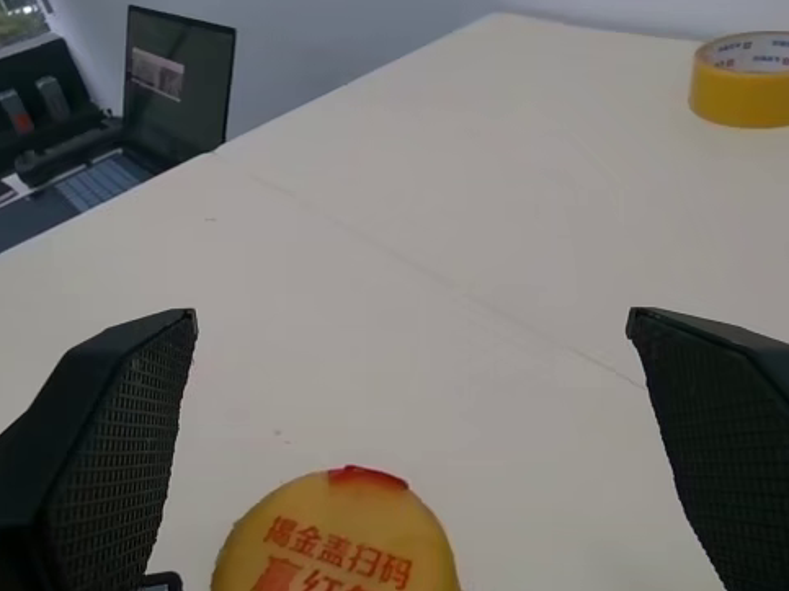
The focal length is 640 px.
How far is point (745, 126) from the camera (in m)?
0.484
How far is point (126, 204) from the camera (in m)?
0.616
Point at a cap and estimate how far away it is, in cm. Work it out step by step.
Pixel: (342, 573)
Edges: (216, 562), (454, 562)
Span in pixels = 454 - 216 = 238 px
Real span ≈ 3.4 cm
Distance = focal length * real span / span in pixels = 640 * 3.4 / 238 = 9.1 cm
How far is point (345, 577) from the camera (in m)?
0.084
